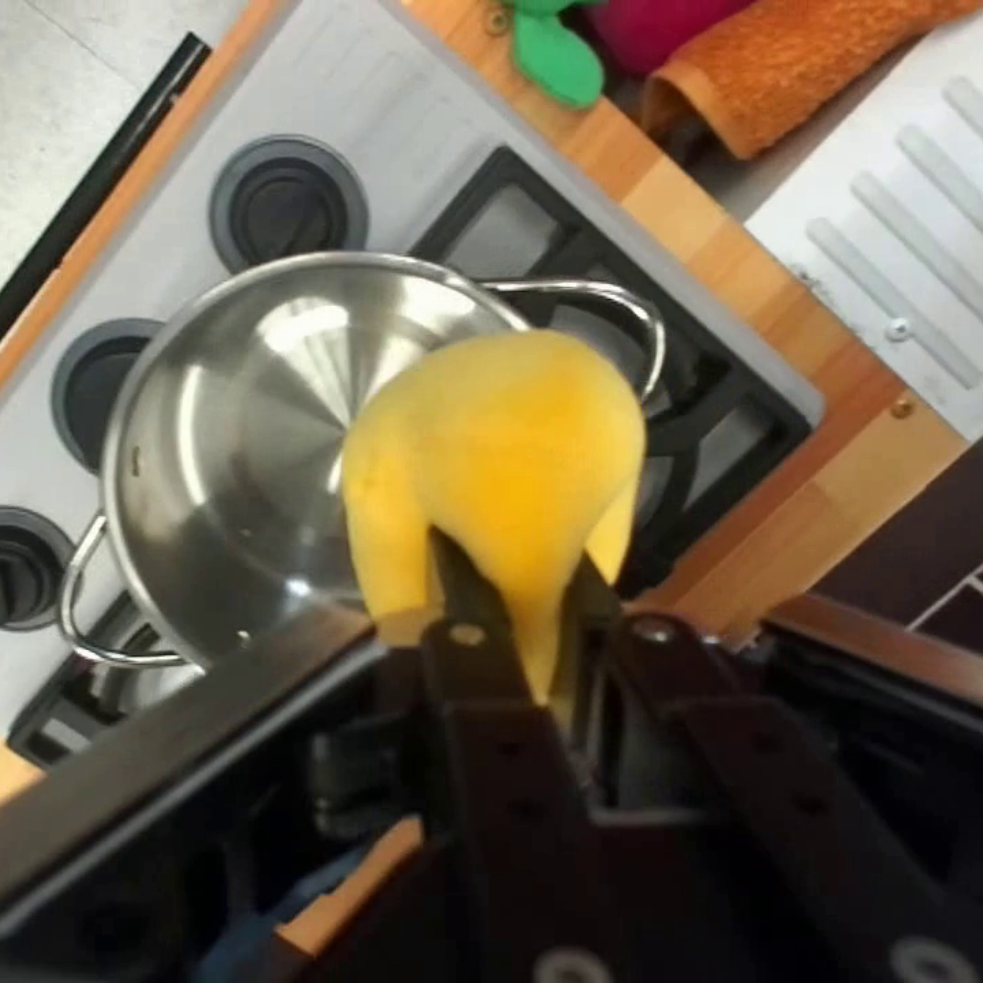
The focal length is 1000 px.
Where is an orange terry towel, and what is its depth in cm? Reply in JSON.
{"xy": [755, 73], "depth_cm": 29.7}
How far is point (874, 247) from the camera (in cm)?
32.2
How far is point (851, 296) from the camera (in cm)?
32.8
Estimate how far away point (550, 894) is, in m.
0.079
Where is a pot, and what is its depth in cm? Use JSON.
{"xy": [257, 373], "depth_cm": 27.8}
